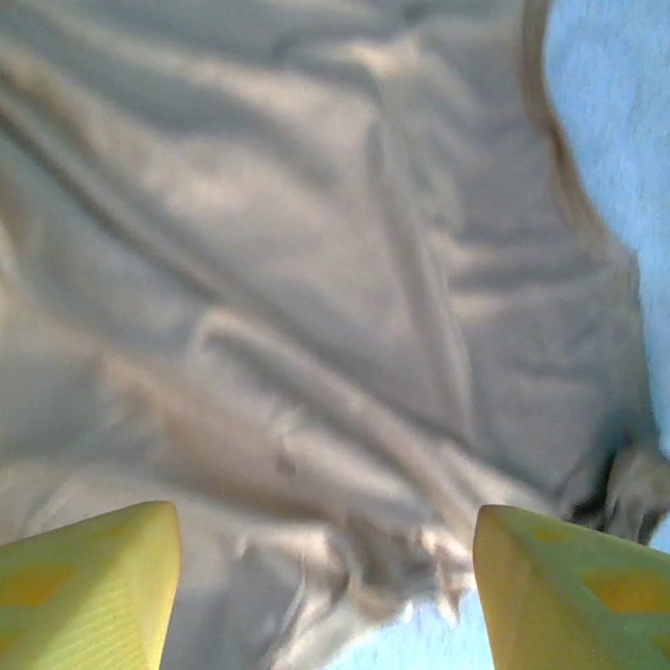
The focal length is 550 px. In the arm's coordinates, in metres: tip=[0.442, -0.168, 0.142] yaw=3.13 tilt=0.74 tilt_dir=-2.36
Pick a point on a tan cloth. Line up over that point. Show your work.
Tan cloth: at (270, 265)
Where the gripper would land: (140, 432)
Error right in the picture: about 0.052 m
Error up in the picture: about 0.067 m
Picture right, in the arm's axes = (cos(yaw), sin(yaw)) = (cos(3.13), sin(3.13)) = (-1.000, 0.012)
Picture up, in the arm's axes = (-sin(yaw), cos(yaw)) = (-0.012, -1.000)
Move = error right * picture right + error up * picture up = 0.052 * (-1.000, 0.012) + 0.067 * (-0.012, -1.000) = (-0.053, -0.066) m
Target = tip + move = (0.442, -0.168) + (-0.053, -0.066) = (0.389, -0.234) m
Distance to move = sqrt((-0.053)^2 + (-0.066)^2) = 0.085 m
Lined up before moving (within 0.02 m)? 0.085 >= 0.02, so no
